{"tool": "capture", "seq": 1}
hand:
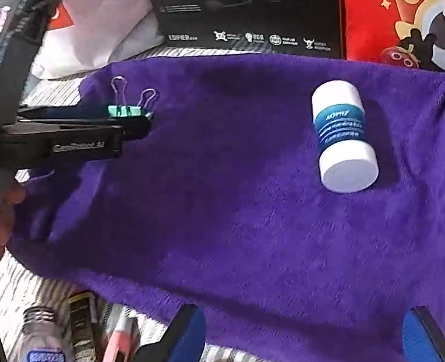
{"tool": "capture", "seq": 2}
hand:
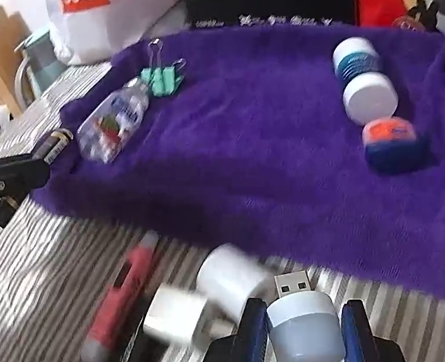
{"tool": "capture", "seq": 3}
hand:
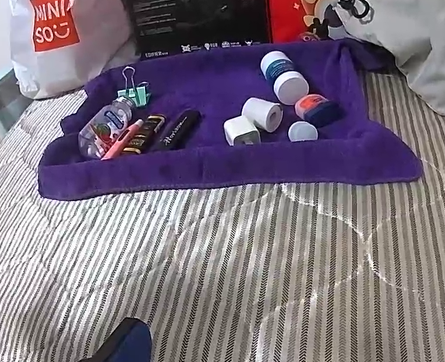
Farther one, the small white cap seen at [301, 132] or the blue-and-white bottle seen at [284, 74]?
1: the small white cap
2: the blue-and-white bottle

2

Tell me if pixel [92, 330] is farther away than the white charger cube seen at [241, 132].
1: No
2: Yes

1

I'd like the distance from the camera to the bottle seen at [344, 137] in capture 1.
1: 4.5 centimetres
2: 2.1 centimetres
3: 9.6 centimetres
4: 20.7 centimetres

4

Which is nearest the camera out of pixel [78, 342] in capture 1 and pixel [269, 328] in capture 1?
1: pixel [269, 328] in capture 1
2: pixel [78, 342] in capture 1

1

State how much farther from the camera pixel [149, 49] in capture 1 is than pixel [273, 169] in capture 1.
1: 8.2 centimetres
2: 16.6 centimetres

2

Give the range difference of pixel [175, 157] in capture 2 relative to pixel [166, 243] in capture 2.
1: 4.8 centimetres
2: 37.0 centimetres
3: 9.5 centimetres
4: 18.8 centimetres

1

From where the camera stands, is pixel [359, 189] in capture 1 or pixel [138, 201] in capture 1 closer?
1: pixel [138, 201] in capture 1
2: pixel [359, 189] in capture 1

2

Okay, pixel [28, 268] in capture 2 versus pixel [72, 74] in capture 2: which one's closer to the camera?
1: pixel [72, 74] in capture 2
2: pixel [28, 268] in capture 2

2

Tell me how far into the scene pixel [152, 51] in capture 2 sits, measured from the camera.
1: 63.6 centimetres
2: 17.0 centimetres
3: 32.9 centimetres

3

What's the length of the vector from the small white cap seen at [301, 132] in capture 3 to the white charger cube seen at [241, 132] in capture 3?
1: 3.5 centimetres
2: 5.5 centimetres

2

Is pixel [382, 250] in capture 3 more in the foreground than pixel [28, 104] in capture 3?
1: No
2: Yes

2

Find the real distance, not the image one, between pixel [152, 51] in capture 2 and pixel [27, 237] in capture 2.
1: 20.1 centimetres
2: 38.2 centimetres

1

